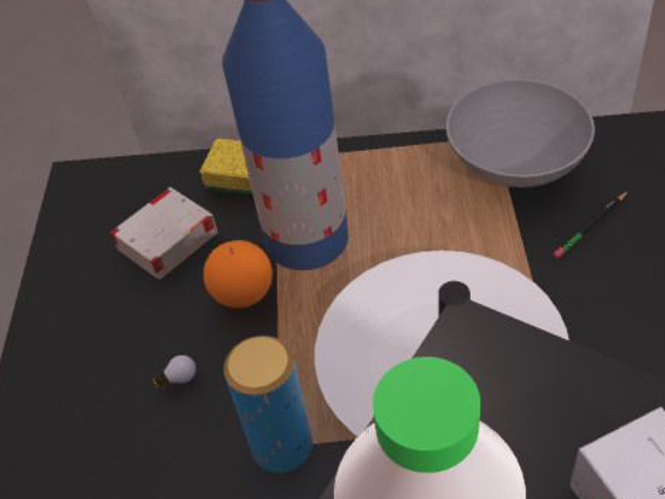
Seen from the camera, the point at (404, 468) lies at a depth of 24.7 cm.
Looking through the camera, the point at (229, 294) is about 82.6 cm away.
In the real scene, the bowl near (519, 131) and the bottle near (286, 125) are separated by 35.1 cm, point to point.
Measured from the camera, the bottle near (286, 125) is 74.2 cm away.
A string stretched from the bulb near (176, 371) to the point at (557, 76) would measure 85.0 cm.
Looking through the camera, the bowl near (519, 131) is about 98.4 cm away.
